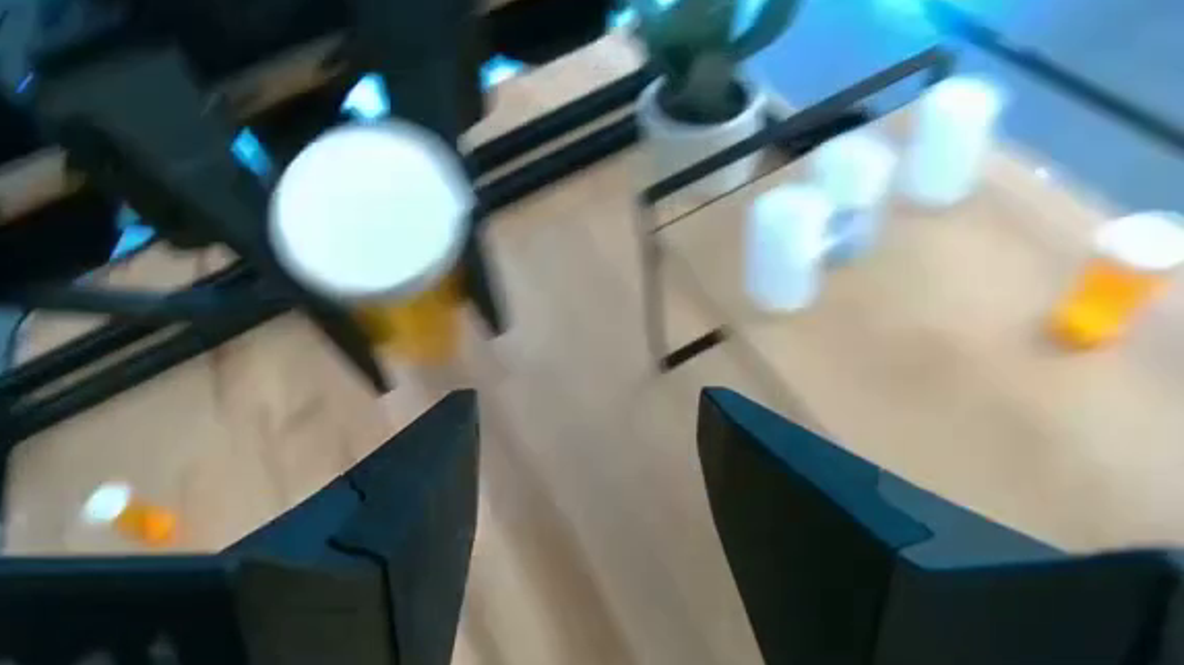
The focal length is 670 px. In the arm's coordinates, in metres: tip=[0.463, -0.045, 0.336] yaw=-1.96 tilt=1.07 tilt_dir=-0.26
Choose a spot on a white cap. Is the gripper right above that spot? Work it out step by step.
White cap: pixel (1139, 238)
Spot straight below the gripper: below the picture
Error right in the picture ≈ 0.195 m
Error up in the picture ≈ 0.124 m
Picture right, in the arm's axes = (cos(yaw), sin(yaw)) = (cos(-1.96), sin(-1.96)) = (-0.379, -0.925)
Picture up, in the arm's axes = (-sin(yaw), cos(yaw)) = (0.925, -0.379)
Move = error right × picture right + error up × picture up = 0.195 × (-0.379, -0.925) + 0.124 × (0.925, -0.379) = (0.041, -0.227) m
Goal = tip + move = (0.463, -0.045) + (0.041, -0.227) = (0.504, -0.272) m
Length of the move = √(0.041² + (-0.227)²) = 0.231 m
Lined up (within 0.02 m)? 0.231 ≥ 0.02, so no
